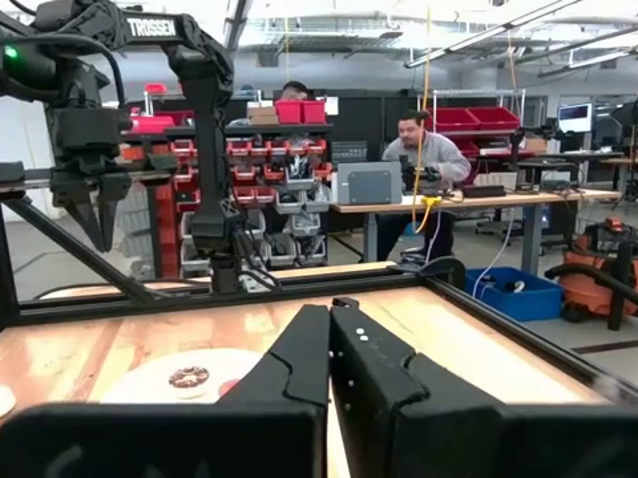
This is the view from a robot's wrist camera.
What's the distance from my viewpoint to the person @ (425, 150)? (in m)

roughly 2.68 m

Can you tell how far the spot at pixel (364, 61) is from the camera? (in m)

roughly 4.84 m

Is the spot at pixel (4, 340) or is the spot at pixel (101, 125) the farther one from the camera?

the spot at pixel (4, 340)

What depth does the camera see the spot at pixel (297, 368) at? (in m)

roughly 0.07 m

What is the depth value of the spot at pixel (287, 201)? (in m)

roughly 2.23 m

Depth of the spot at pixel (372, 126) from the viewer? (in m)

roughly 4.18 m

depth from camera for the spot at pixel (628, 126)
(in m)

roughly 4.49 m

